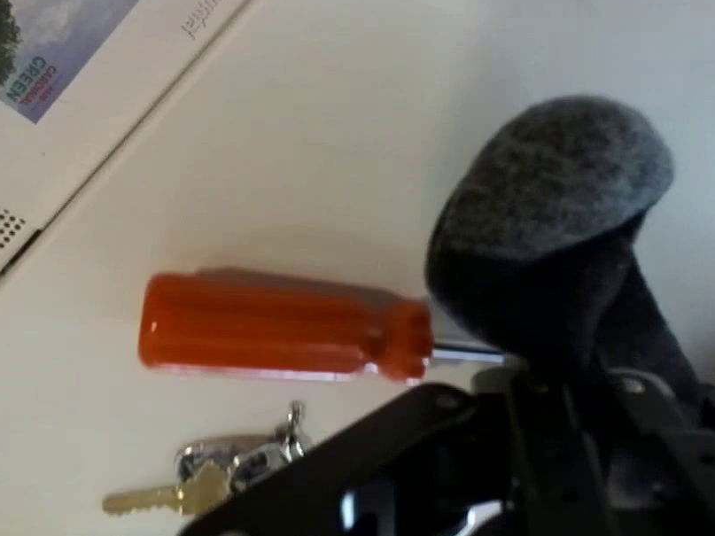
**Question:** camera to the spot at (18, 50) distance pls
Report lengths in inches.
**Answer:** I'd estimate 13 inches.

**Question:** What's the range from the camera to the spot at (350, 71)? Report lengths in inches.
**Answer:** 7 inches from the camera.

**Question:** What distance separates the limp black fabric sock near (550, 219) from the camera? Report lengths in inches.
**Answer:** 5 inches.

